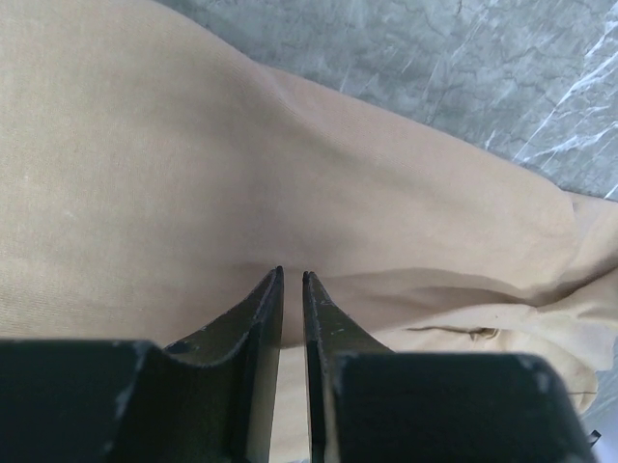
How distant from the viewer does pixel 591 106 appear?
0.672 ft

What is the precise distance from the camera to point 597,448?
23.79 inches

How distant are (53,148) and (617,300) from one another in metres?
0.382

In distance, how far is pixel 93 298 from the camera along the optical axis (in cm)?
13.8

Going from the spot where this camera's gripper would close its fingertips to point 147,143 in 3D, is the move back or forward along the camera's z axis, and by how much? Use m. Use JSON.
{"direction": "back", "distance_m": 0.028}

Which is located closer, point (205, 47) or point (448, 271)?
point (205, 47)

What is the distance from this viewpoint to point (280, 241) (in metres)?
0.162

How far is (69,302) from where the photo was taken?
0.135 metres

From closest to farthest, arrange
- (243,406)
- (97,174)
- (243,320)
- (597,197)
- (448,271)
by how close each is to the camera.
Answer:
1. (243,406)
2. (243,320)
3. (97,174)
4. (448,271)
5. (597,197)

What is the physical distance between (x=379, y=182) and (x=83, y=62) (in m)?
0.113

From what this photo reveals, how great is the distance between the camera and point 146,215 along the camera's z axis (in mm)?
132

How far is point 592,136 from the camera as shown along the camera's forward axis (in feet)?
0.715

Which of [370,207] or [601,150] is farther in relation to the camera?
[601,150]

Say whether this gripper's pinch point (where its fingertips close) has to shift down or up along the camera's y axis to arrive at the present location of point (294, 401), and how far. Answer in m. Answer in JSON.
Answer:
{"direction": "down", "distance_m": 0.077}

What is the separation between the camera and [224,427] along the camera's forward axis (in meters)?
0.062

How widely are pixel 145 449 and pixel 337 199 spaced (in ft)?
0.435

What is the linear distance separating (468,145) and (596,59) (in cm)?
8.9

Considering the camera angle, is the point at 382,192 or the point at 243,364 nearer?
the point at 243,364

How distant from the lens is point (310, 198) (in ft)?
0.517

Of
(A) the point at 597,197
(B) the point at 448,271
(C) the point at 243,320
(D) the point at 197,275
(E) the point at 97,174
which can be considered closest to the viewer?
(C) the point at 243,320

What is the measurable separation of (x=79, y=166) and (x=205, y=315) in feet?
0.259

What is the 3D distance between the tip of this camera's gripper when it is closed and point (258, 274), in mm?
23

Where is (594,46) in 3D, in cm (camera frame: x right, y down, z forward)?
(14.1, -9.2, 18.4)

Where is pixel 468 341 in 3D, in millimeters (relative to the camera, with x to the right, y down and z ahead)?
(107, 72, 250)

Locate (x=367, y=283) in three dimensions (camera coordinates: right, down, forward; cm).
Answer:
(3.1, 2.5, 19.5)

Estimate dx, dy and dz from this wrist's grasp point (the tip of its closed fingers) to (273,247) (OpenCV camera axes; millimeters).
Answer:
(-9, -12, 13)

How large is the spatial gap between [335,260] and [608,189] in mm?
210
